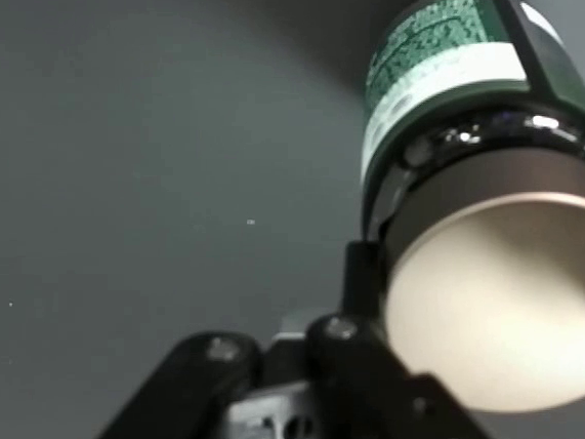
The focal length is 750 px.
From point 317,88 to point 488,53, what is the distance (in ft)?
0.32

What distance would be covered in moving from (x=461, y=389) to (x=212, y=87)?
0.15 m

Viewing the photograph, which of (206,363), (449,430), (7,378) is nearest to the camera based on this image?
(449,430)

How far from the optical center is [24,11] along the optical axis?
0.832 ft

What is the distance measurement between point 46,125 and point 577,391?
204 mm

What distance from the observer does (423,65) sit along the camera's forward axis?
0.18m

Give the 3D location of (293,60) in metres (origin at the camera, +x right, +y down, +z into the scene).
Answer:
(0.001, -0.055, 0.258)

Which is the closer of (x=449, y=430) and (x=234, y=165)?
(x=449, y=430)

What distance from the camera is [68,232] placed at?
304 mm

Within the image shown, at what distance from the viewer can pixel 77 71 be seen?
0.27 metres

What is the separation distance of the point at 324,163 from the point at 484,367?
0.465 ft

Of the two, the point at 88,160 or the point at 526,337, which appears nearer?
the point at 526,337

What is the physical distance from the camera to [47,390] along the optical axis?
35.5cm

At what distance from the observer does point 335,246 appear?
0.30 meters

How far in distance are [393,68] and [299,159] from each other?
0.305 ft

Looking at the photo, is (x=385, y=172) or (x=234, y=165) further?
(x=234, y=165)

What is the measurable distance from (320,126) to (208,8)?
0.06 m

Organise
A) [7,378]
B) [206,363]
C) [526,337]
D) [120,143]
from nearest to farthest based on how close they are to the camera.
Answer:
[206,363]
[526,337]
[120,143]
[7,378]

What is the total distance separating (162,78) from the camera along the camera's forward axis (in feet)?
0.87

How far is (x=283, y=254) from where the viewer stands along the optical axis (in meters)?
0.31

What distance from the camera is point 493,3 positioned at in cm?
20.2

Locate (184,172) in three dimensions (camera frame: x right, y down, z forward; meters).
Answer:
(-0.039, -0.018, 0.286)

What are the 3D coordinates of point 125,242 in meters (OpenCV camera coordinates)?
(-0.065, 0.009, 0.306)
